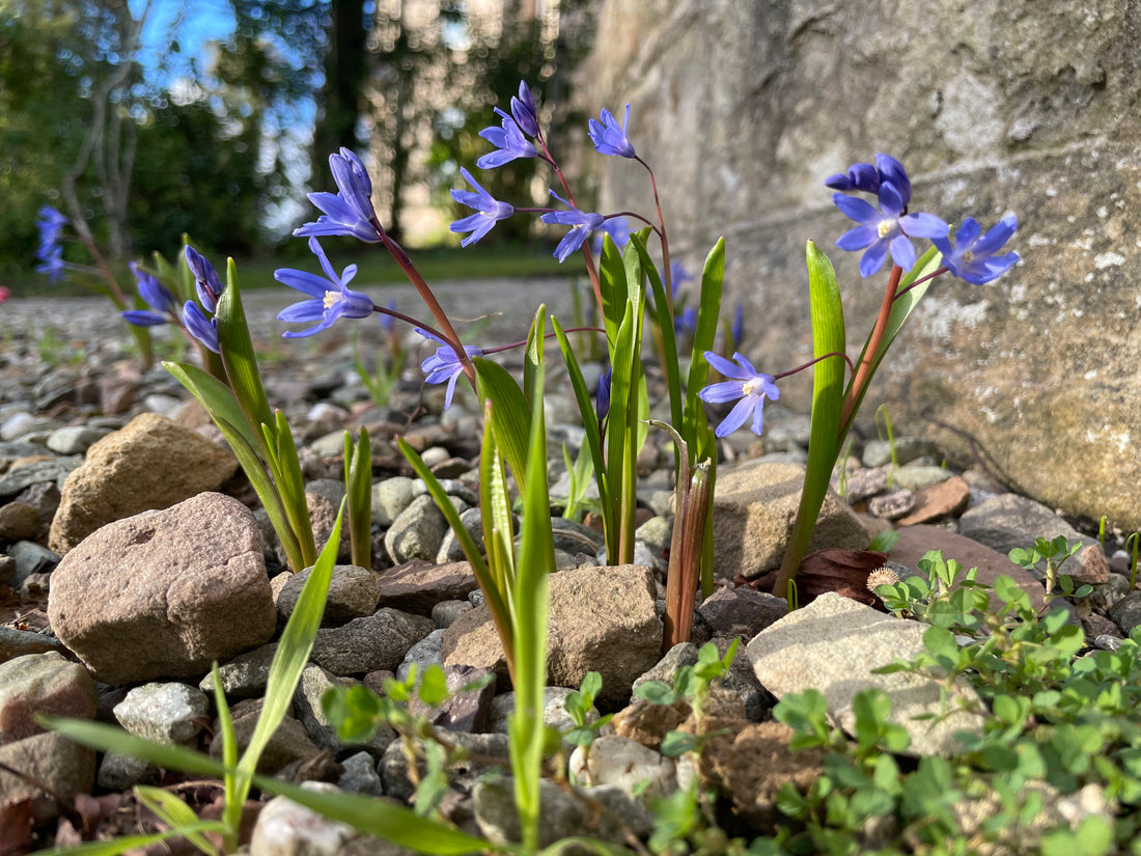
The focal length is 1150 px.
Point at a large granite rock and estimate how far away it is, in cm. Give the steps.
Pixel: (164, 591)
Opposite edges: (53, 630), (262, 559)
Size in pixels = √((262 - 53)² + (630 - 559)²) = 221 px
Real size ≈ 6.9 cm
Distance from the camera = focal length · real size / size in pixels = 1150 · 6.9 / 221 = 35.9 cm
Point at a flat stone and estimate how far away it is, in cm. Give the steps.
Pixel: (851, 664)
Opposite edges: (768, 628), (980, 728)
Size in pixels = √((980 - 768)² + (728 - 628)²) = 234 px
Real size ≈ 7.0 cm
Distance from the camera = focal length · real size / size in pixels = 1150 · 7.0 / 234 = 34.4 cm
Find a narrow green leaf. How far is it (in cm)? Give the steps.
Pixel: (822, 406)
Opposite edges: (780, 586), (814, 244)
Size in pixels = √((814 - 780)² + (586 - 244)²) = 344 px
Real size ≈ 11.3 cm
Distance from the camera = focal length · real size / size in pixels = 1150 · 11.3 / 344 = 37.8 cm
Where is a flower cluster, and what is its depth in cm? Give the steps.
Pixel: (909, 226)
Opposite edges: (824, 183), (1008, 267)
Size in pixels = √((1008 - 824)² + (267 - 183)²) = 202 px
Real size ≈ 5.7 cm
Distance from the camera = focal length · real size / size in pixels = 1150 · 5.7 / 202 = 32.5 cm
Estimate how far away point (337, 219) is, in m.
0.362
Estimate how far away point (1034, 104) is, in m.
0.516
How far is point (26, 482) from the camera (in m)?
0.508
